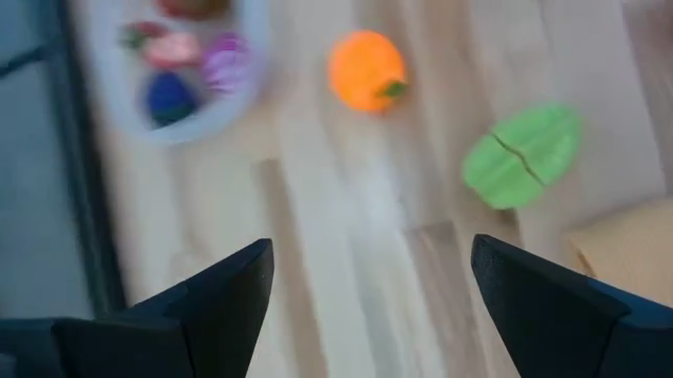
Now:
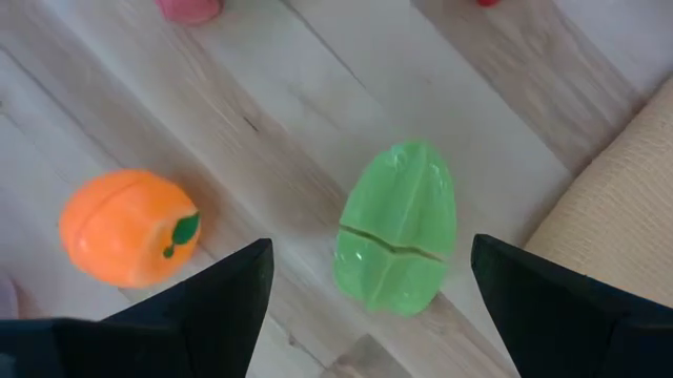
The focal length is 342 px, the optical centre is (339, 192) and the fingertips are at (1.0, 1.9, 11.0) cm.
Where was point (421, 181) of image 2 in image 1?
[553, 132]
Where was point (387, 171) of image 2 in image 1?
[536, 118]
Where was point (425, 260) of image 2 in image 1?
[529, 177]
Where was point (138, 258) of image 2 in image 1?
[368, 87]
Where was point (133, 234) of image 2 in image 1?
[374, 72]
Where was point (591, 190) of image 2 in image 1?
out of view
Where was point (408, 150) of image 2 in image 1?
[558, 114]
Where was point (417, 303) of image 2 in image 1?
[504, 202]
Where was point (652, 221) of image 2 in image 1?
out of view
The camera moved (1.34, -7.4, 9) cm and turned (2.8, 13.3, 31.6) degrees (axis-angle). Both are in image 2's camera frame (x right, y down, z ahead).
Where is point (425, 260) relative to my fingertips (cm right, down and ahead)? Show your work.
Match in image 1: (529, 177)
Lens distortion: small
With the camera's turn undone = (529, 177) rotated by (-2.8, -13.3, -31.6) degrees = (411, 125)
Disparity in y = 125 - 260 = -135 px
Pixels from centre = 125 - 192 = -67 px
Depth = (focal length · move down - pixels from centre · move ahead) / disparity = (342 · (-7.4) - (-67) · 9) / (-135) = (-2530.8 - (-603)) / (-135) = -1927.8 / (-135) = 14.3 cm
Right of the camera = (x - centre x) · depth / focal length = (425 - 339) · 14.3 / 342 = 3.6 cm
Down from the camera = (y - centre y) · depth / focal length = (260 - 192) · 14.3 / 342 = 2.8 cm
Offset = (right, down, depth) - fingertips = (3.6, 2.8, 14.3) - (1.0, 1.9, 11.0) = (2.6, 0.9, 3.3) cm
Would closing now pinch that exact spot? no
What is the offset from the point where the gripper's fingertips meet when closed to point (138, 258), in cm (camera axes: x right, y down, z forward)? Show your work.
Match in image 1: (368, 87)
Lens distortion: small
With the camera's turn undone = (368, 87) rotated by (-2.8, -13.3, -31.6) degrees = (236, 124)
Disparity in y = 124 - 258 = -134 px
Pixels from centre = 124 - 192 = -68 px
Depth = (focal length · move down - pixels from centre · move ahead) / disparity = (342 · (-7.4) - (-68) · 9) / (-134) = (-2530.8 - (-612)) / (-134) = -1918.8 / (-134) = 14.3 cm
Right of the camera = (x - centre x) · depth / focal length = (138 - 339) · 14.3 / 342 = -8.4 cm
Down from the camera = (y - centre y) · depth / focal length = (258 - 192) · 14.3 / 342 = 2.8 cm
Offset = (right, down, depth) - fingertips = (-8.4, 2.8, 14.3) - (1.0, 1.9, 11.0) = (-9.4, 0.9, 3.3) cm
Would closing now pinch that exact spot? no
